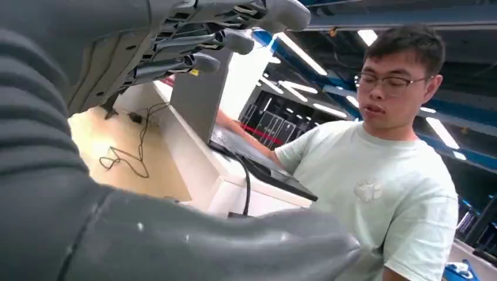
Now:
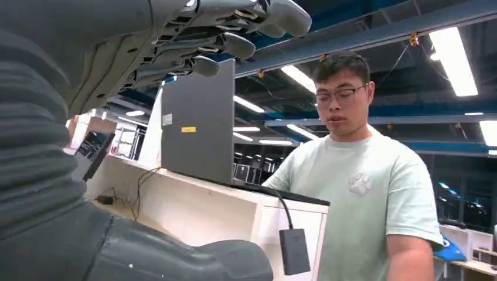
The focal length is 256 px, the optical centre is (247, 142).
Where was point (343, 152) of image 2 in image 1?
[369, 147]
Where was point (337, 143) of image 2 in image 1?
[367, 134]
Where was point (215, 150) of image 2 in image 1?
[205, 102]
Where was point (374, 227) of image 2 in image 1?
[365, 239]
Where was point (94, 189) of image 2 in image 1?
[132, 102]
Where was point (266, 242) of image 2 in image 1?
[217, 216]
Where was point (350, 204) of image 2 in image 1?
[350, 205]
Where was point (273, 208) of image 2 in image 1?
[234, 185]
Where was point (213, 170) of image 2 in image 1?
[199, 123]
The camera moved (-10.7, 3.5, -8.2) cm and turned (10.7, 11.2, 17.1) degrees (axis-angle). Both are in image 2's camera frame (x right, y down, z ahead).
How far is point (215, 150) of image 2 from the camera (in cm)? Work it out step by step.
In image 1: (205, 102)
Lens distortion: small
Without the rotation = (205, 102) rotated by (-10.7, -11.2, -17.1) degrees = (149, 171)
Parallax in x = 149 − 215 = -66 px
Pixels from centre = 149 − 247 = -98 px
Depth = (focal length × move right − pixels from centre × move ahead) / parallax = (256 × (-10.7) − (-98) × (-8.2)) / (-66) = (-2739.2 − 803.6) / (-66) = -3542.8 / (-66) = 53.7 cm
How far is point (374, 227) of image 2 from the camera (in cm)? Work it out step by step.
In image 1: (365, 239)
Lens distortion: small
Without the rotation = (365, 239) rotated by (-10.7, -11.2, -17.1) degrees = (345, 254)
Parallax in x = 345 − 374 = -29 px
Pixels from centre = 345 − 247 = 98 px
Depth = (focal length × move right − pixels from centre × move ahead) / parallax = (256 × (-10.7) − 98 × (-8.2)) / (-29) = (-2739.2 − (-803.6)) / (-29) = -1935.6 / (-29) = 66.7 cm
